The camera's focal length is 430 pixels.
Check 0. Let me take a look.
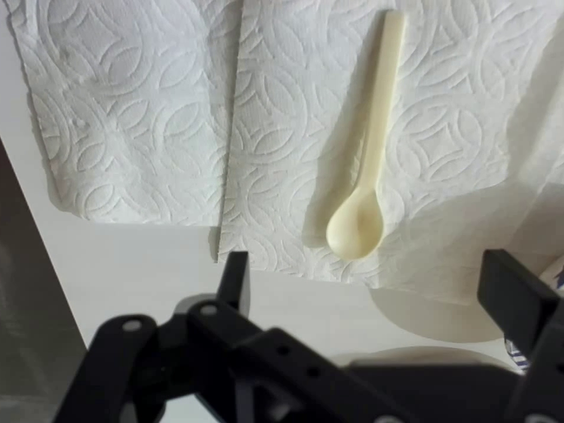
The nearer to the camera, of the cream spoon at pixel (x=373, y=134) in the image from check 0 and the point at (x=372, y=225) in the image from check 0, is the cream spoon at pixel (x=373, y=134) in the image from check 0.
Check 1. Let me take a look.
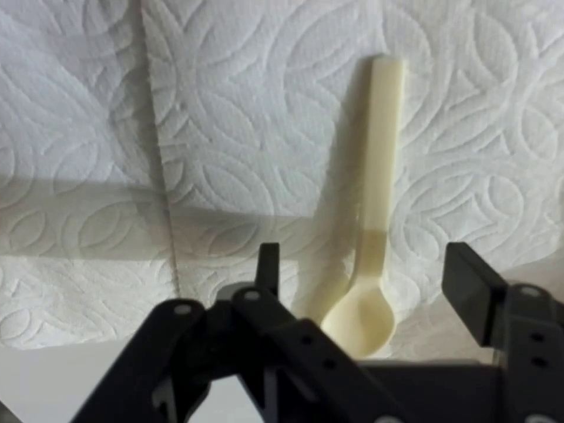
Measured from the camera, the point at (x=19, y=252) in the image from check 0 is 50.5in away.
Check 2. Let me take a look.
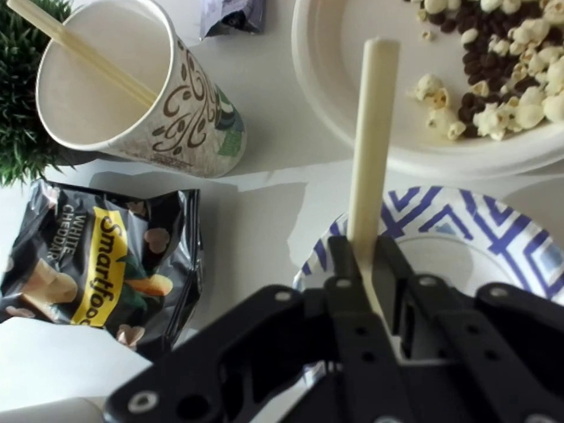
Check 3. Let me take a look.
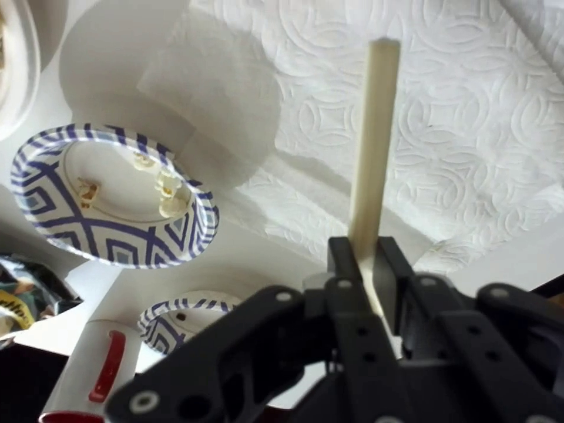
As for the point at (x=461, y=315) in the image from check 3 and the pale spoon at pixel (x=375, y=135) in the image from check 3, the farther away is the pale spoon at pixel (x=375, y=135) in the image from check 3.
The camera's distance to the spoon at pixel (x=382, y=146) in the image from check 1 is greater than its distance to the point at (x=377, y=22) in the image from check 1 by 0.9in.
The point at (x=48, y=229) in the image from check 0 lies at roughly 11.5in from the camera.
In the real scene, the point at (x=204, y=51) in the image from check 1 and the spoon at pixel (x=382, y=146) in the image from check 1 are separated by 2.5in, point to point.
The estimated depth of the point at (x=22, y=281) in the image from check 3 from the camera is 17.2in.
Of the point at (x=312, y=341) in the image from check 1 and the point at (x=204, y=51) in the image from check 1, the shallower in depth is the point at (x=312, y=341) in the image from check 1.
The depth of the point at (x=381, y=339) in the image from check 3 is 3.7in.
